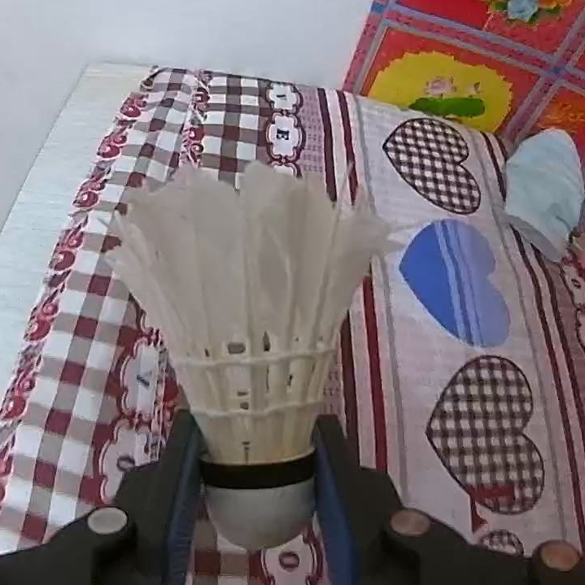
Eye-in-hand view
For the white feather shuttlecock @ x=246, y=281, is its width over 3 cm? yes
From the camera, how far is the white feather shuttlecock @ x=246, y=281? The white feather shuttlecock @ x=246, y=281 sits about 97 mm away.
